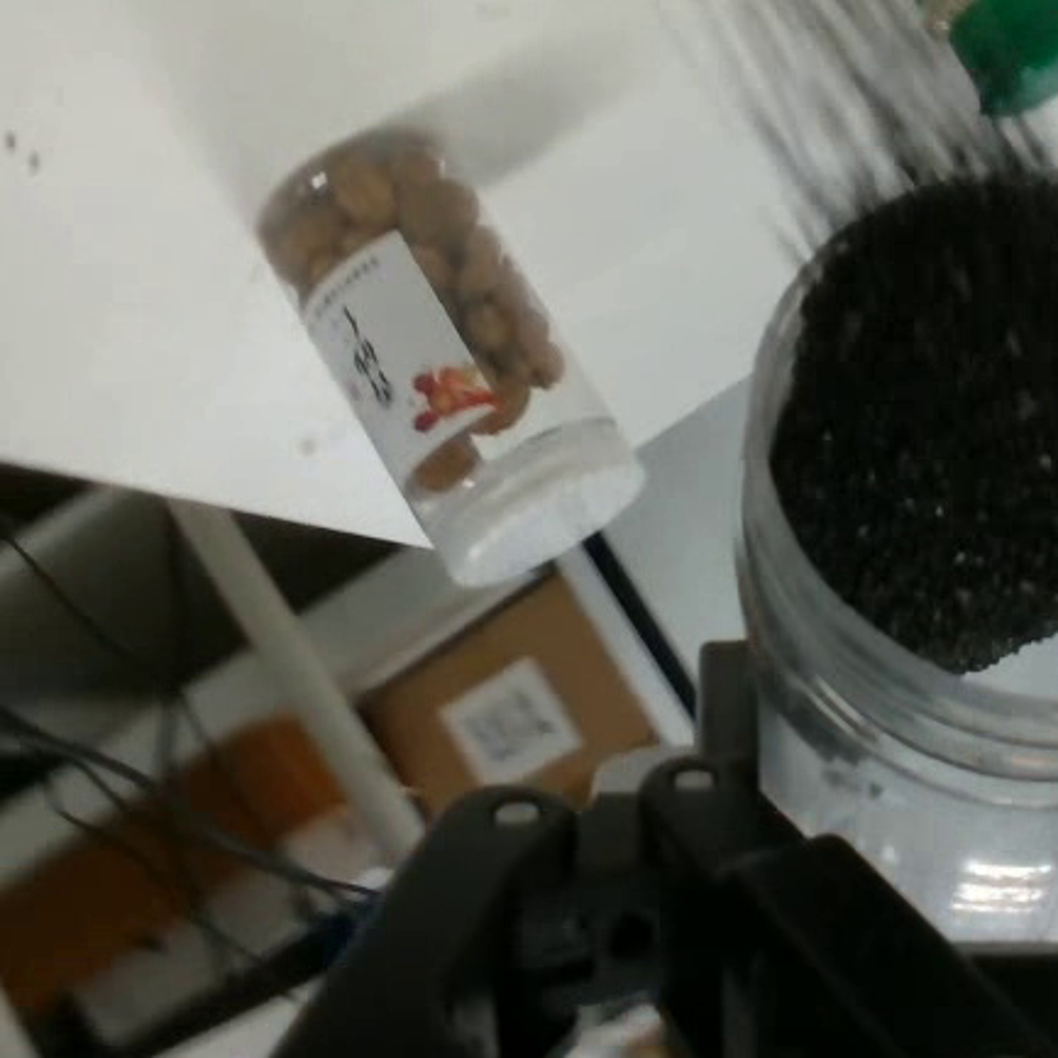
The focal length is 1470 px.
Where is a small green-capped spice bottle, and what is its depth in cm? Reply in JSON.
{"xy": [1012, 10], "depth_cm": 36.2}
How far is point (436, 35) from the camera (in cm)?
39.5
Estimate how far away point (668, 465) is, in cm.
115.7
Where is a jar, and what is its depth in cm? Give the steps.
Location: (489, 428)
Edges: (324, 152), (563, 550)
Size in the image = √((563 − 324)² + (550 − 152)²) = 464 px
True size ≈ 13.1 cm
Distance = focal length × true size ÷ size in the image = 1470 × 13.1 ÷ 464 = 41.5 cm
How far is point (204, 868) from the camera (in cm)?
127.1
